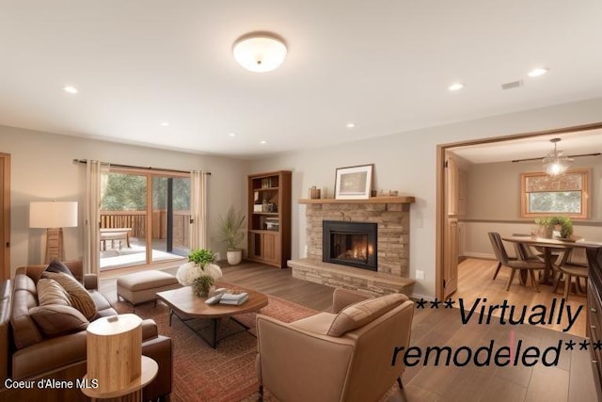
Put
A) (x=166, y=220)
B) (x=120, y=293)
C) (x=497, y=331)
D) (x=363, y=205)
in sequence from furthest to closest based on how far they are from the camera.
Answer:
(x=166, y=220) → (x=363, y=205) → (x=120, y=293) → (x=497, y=331)

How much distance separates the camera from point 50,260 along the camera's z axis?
13.1 feet

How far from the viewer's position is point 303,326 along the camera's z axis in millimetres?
2100

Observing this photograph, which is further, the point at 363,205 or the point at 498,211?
the point at 498,211

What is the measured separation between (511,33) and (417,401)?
8.49 feet

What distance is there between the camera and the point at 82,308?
2258mm

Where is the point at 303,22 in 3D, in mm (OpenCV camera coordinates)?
(15, -1119, 1756)

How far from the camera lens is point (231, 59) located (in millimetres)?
2223

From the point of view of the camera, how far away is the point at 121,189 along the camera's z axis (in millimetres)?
5242

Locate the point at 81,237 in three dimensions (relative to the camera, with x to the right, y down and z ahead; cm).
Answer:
(-364, 61, 464)

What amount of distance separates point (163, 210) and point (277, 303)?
344cm

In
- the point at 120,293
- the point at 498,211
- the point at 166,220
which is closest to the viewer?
the point at 120,293

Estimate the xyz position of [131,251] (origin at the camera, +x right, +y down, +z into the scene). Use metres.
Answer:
(-3.31, 0.99, 5.47)

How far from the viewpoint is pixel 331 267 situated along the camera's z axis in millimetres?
4742

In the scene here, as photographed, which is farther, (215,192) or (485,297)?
(215,192)

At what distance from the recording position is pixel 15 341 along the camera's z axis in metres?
1.50

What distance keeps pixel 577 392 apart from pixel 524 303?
214 cm

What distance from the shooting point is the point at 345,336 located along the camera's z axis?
4.88 ft

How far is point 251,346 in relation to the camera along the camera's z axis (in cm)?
270

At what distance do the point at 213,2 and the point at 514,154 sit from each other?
7.08 meters

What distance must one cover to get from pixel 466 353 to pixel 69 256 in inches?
223

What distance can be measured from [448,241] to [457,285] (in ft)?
3.92

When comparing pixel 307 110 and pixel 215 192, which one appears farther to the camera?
pixel 215 192
